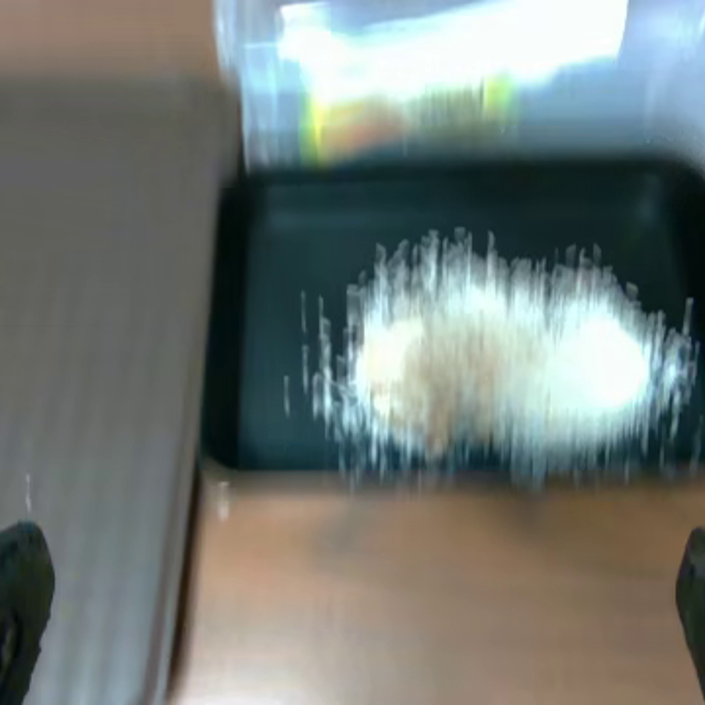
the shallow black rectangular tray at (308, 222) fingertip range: 30 cm
